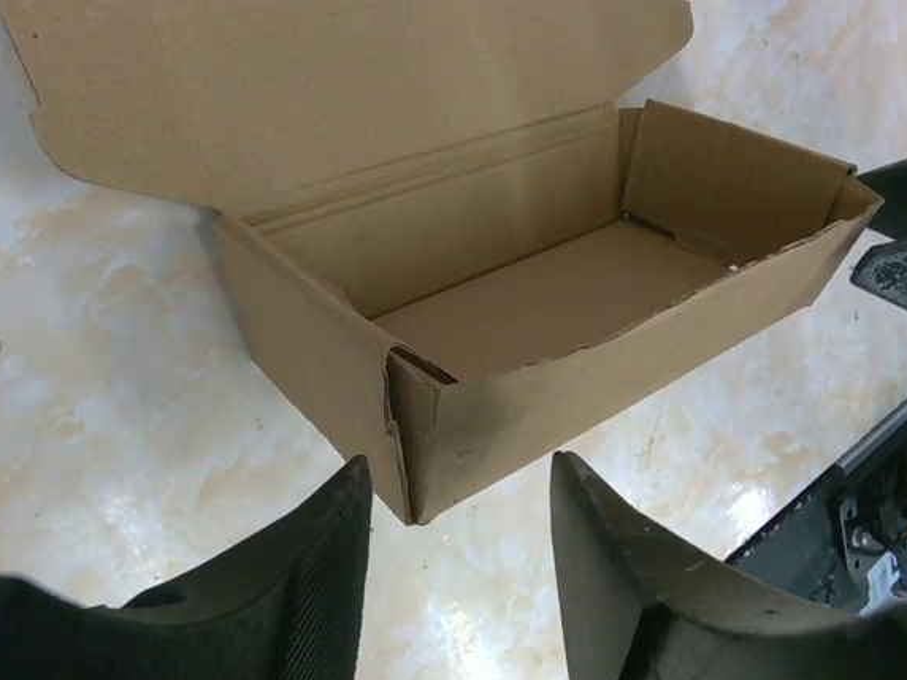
Forward gap along the gripper's axis between gripper tips and the box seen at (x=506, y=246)?
(a) 0.266 meters (b) 0.523 meters (c) 0.135 meters
(c)
Is the box on the gripper's line, within 0.02 meters?
(a) No (b) Yes
(a)
